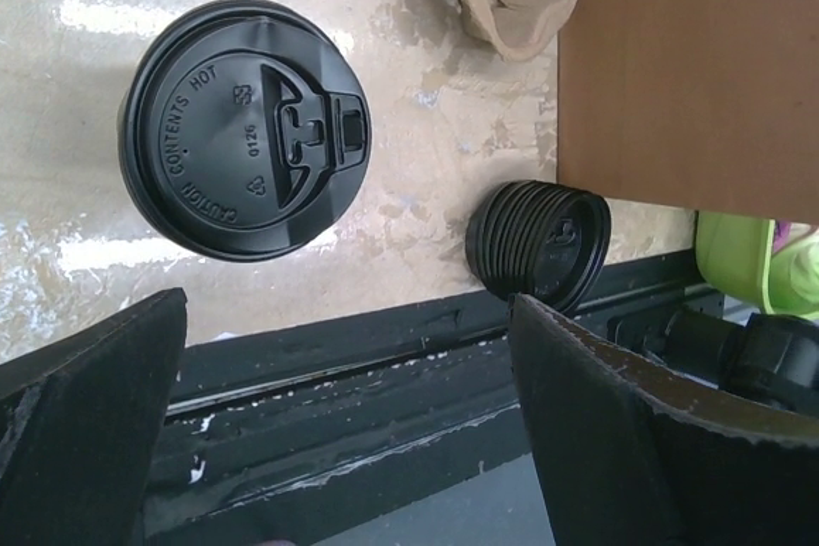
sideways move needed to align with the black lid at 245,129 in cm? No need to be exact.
Left by 3 centimeters

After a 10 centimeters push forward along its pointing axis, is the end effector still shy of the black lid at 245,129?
No

